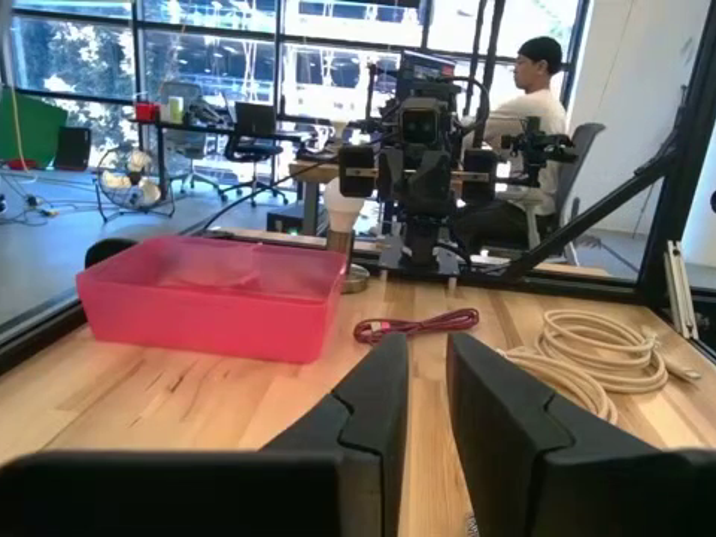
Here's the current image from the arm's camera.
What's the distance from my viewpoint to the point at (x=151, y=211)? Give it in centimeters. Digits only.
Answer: 424.4
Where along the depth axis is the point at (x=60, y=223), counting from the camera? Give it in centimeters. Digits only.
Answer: 389.3
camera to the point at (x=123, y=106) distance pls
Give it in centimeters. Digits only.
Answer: 452.4
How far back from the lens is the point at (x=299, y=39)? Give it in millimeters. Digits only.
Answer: 4171
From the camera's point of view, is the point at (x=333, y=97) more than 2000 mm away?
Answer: yep
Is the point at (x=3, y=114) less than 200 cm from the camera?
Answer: nope
